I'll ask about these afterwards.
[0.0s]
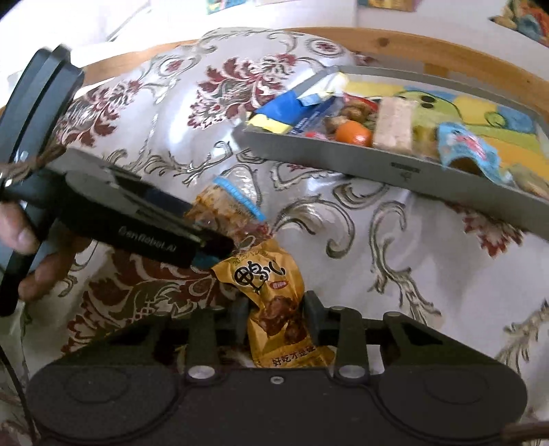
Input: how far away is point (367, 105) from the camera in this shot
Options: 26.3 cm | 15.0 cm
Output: 26.3 cm
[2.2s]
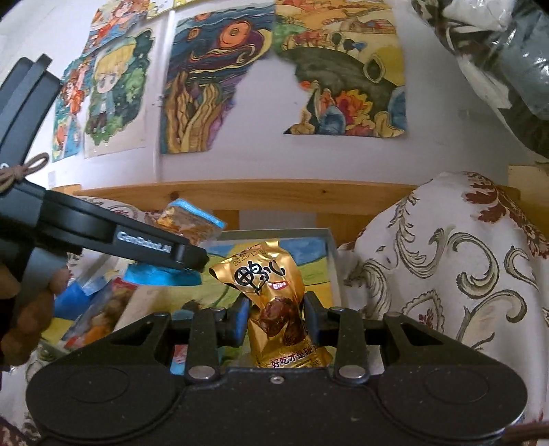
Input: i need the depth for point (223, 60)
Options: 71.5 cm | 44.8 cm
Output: 44.8 cm
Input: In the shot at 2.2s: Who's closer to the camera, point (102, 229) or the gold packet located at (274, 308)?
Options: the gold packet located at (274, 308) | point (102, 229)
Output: point (102, 229)
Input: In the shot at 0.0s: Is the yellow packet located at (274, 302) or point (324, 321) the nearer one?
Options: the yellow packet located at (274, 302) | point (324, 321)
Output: point (324, 321)
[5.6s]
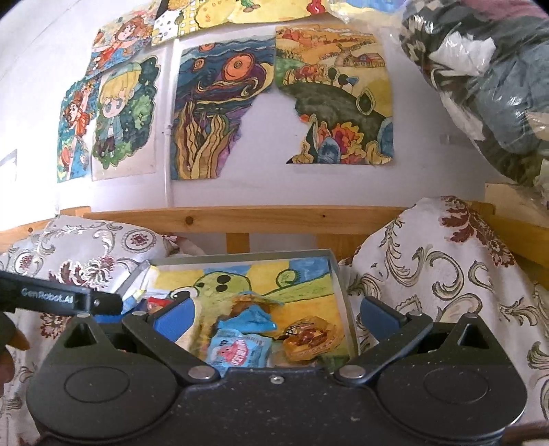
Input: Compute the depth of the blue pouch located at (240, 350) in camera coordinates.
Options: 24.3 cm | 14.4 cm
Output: 24.3 cm
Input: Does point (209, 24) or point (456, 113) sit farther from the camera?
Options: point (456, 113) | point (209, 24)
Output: point (209, 24)
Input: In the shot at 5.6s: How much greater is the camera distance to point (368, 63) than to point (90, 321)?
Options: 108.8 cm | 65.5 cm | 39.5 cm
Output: 39.5 cm
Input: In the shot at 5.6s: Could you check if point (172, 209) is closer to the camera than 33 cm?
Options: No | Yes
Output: No
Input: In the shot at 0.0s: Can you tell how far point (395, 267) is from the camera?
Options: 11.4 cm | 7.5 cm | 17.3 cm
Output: 17.3 cm
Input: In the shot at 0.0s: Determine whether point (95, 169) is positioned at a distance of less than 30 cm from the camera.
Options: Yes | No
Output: Yes
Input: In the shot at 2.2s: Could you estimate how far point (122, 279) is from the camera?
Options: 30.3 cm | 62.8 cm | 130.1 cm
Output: 30.3 cm
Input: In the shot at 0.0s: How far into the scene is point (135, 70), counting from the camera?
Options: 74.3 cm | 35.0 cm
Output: 35.0 cm
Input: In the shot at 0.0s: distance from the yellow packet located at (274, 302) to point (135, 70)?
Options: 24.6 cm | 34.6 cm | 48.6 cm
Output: 48.6 cm
